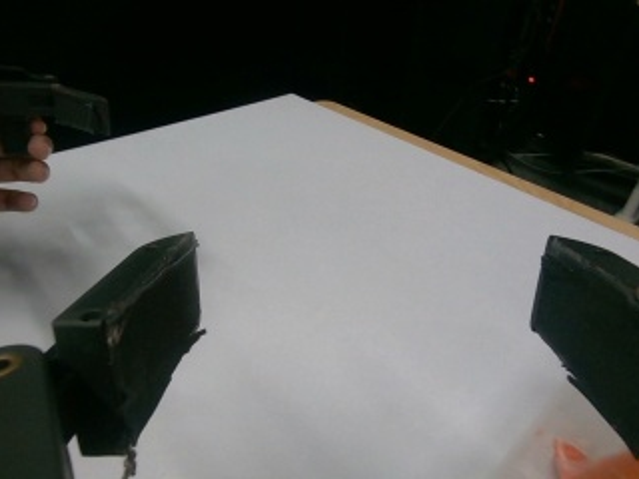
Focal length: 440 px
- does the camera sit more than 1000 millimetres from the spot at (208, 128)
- nope
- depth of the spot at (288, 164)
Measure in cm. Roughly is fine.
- 52 centimetres
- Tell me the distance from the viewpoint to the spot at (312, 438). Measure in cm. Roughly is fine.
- 25 centimetres
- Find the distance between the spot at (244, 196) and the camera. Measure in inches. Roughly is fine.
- 18 inches
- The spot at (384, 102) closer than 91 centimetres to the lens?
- nope
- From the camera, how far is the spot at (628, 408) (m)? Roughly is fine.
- 0.07 metres
